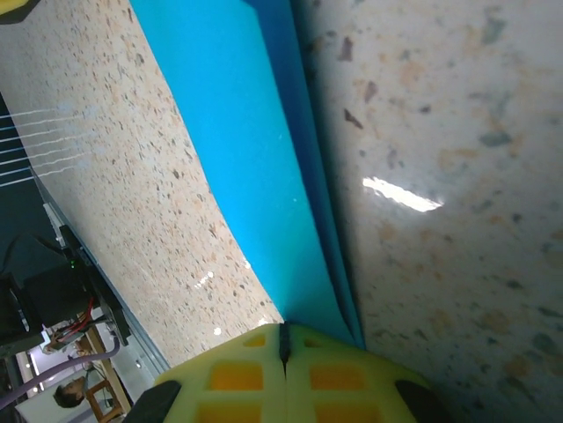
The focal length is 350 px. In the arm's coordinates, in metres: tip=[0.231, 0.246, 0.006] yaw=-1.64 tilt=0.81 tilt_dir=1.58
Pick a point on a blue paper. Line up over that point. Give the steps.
Blue paper: pixel (227, 53)
Spot straight below the gripper: (296, 336)
Gap right in the picture: about -0.015 m
Gap up in the picture: about 0.070 m
Picture right, in the arm's axes = (cos(yaw), sin(yaw)) = (cos(-1.64), sin(-1.64)) = (-0.069, -0.998)
Picture up, in the arm's axes = (-sin(yaw), cos(yaw)) = (0.998, -0.069)
Move = gap right * picture right + gap up * picture up = -0.015 * (-0.069, -0.998) + 0.070 * (0.998, -0.069) = (0.071, 0.010) m
Target = tip + move = (0.231, 0.246) + (0.071, 0.010) = (0.302, 0.256) m
Length of the move = sqrt(0.071^2 + 0.010^2) = 0.072 m
Lined up already (within 0.02 m)? 0.072 >= 0.02, so no
